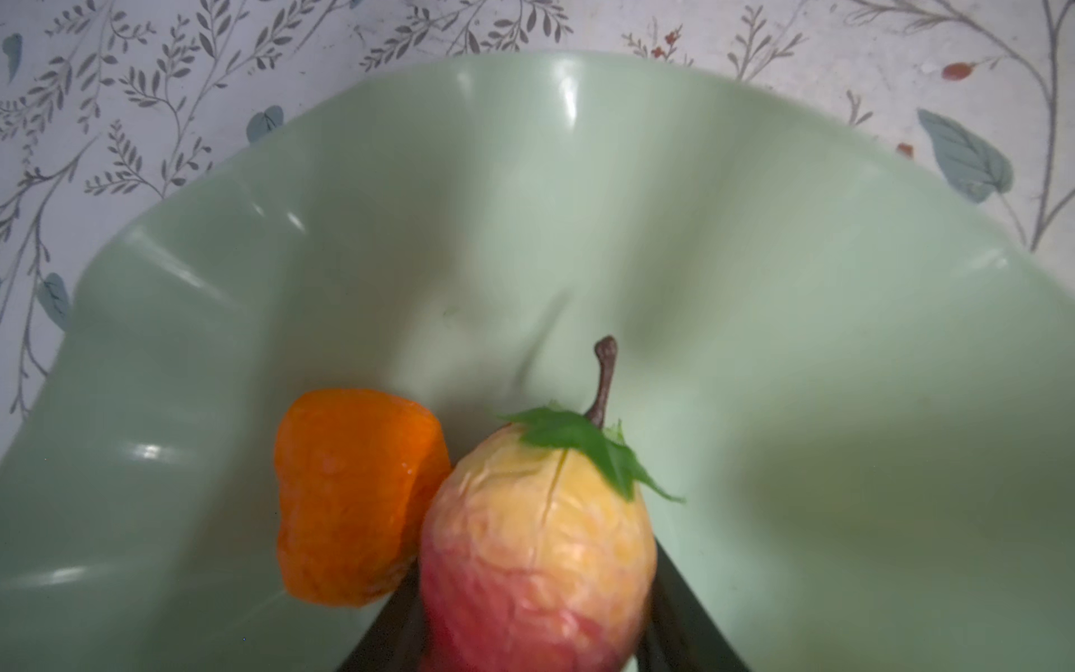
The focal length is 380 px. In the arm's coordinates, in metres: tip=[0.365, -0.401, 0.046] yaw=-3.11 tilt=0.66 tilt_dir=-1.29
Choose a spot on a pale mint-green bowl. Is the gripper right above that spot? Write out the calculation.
Pale mint-green bowl: at (756, 233)
Going straight down, the gripper lands at: (534, 553)
Offset right in the picture: about 0.048 m
Offset up in the picture: about 0.065 m
Picture right, in the arm's axes = (cos(yaw), sin(yaw)) = (cos(-3.11), sin(-3.11)) = (-1.000, -0.032)
Picture up, in the arm's axes = (-sin(yaw), cos(yaw)) = (0.032, -1.000)
Move = offset right * picture right + offset up * picture up = 0.048 * (-1.000, -0.032) + 0.065 * (0.032, -1.000) = (-0.046, -0.067) m
Target = tip + move = (0.365, -0.401) + (-0.046, -0.067) = (0.319, -0.468) m
Length of the move = sqrt((-0.046)^2 + (-0.067)^2) = 0.081 m
Lined up (within 0.02 m)? 0.081 >= 0.02, so no
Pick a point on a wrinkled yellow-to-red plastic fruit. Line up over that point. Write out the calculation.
Wrinkled yellow-to-red plastic fruit: at (535, 541)
Going straight down, the gripper lands at: (534, 553)
Offset right in the picture: about 0.006 m
Offset up in the picture: about 0.013 m
Picture right, in the arm's axes = (cos(yaw), sin(yaw)) = (cos(-3.11), sin(-3.11)) = (-1.000, -0.032)
Picture up, in the arm's axes = (-sin(yaw), cos(yaw)) = (0.032, -1.000)
Move = offset right * picture right + offset up * picture up = 0.006 * (-1.000, -0.032) + 0.013 * (0.032, -1.000) = (-0.006, -0.013) m
Target = tip + move = (0.365, -0.401) + (-0.006, -0.013) = (0.359, -0.414) m
Length of the move = sqrt((-0.006)^2 + (-0.013)^2) = 0.014 m
Lined up to begin with (within 0.02 m)? 0.014 < 0.02, so yes
